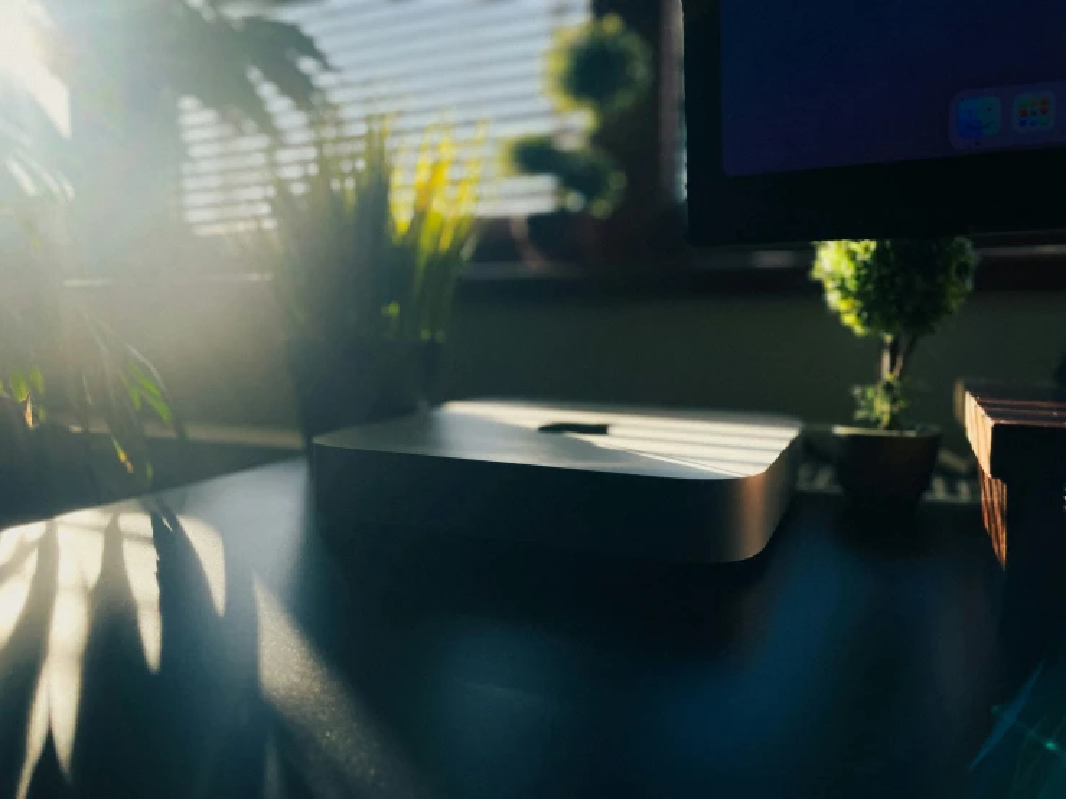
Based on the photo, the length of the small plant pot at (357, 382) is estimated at 10.1 cm.
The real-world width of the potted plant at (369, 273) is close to 14.6 cm.
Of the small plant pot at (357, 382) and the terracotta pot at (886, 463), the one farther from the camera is the small plant pot.
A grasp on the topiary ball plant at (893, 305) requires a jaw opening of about 11.0 cm.
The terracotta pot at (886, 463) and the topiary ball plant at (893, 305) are 9.3 cm apart.
